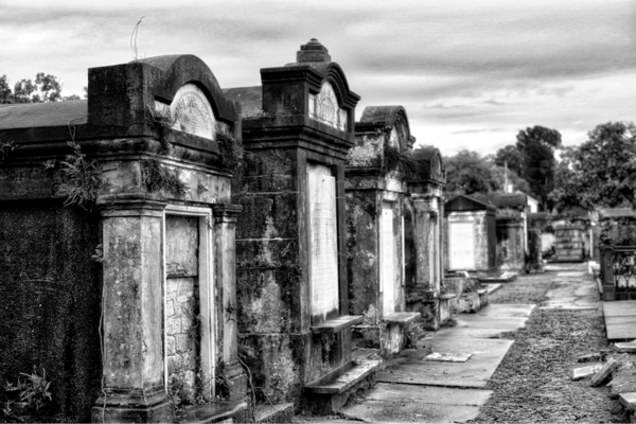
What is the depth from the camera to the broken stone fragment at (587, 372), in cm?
1005.5
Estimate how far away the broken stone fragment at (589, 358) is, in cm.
1110.2
